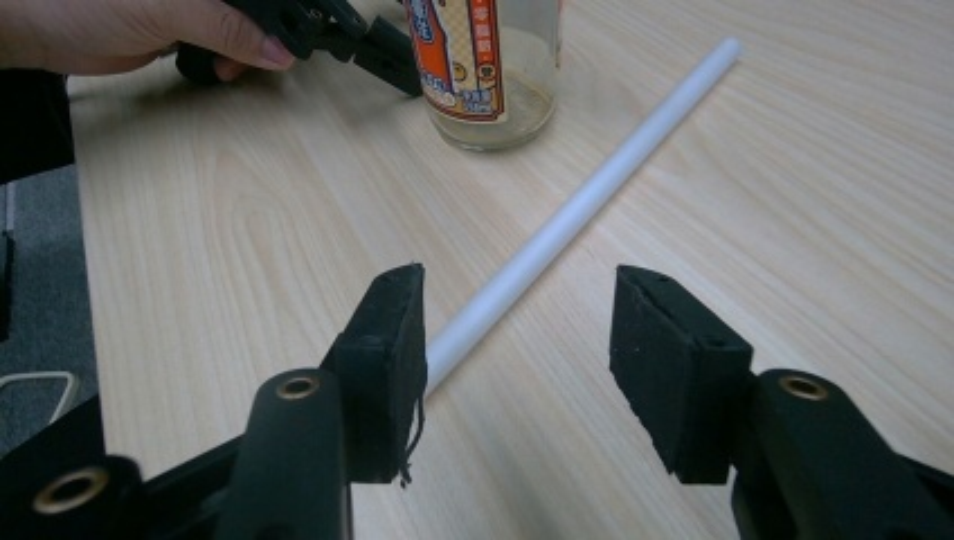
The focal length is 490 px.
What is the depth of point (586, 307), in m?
0.174
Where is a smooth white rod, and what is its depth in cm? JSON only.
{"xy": [464, 331], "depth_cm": 16.7}
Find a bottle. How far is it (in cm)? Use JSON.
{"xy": [484, 39], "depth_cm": 18.0}
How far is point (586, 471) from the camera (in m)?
0.142
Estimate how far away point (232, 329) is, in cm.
18.3
